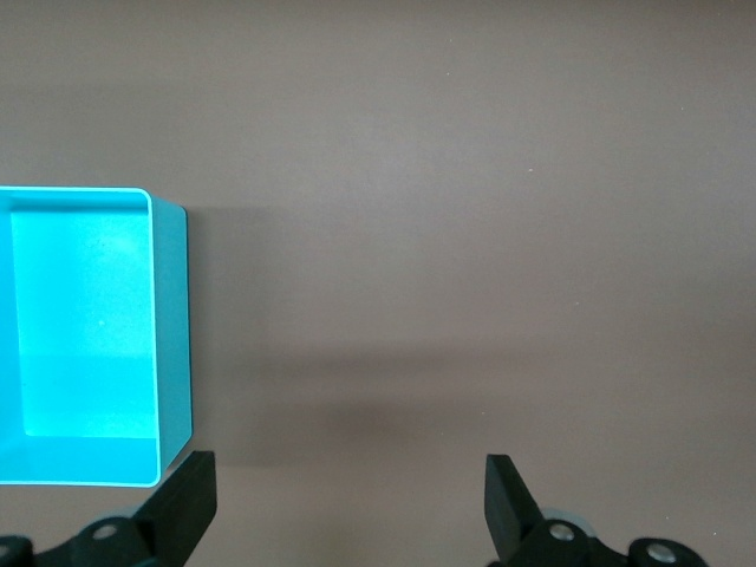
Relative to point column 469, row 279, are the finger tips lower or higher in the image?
lower
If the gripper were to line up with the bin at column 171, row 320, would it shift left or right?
left
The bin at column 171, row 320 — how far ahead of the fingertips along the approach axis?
14.1 in
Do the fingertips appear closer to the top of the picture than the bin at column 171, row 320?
no
